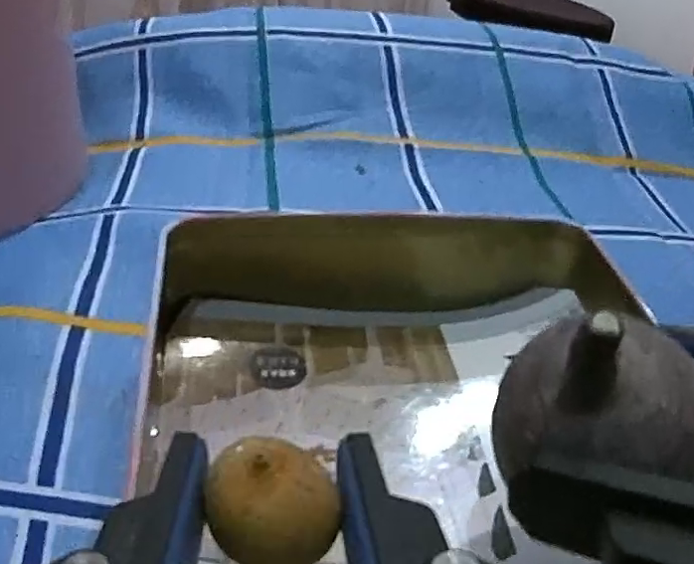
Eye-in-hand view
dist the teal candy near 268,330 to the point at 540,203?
no teal candy in view
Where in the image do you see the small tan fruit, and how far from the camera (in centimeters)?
271,500, 10.1 cm
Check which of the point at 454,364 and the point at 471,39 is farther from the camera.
the point at 471,39
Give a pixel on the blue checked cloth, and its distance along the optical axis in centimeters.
338,117, 35.1 cm
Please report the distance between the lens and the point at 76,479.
15.6 cm
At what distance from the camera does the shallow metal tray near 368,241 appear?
21.0 cm
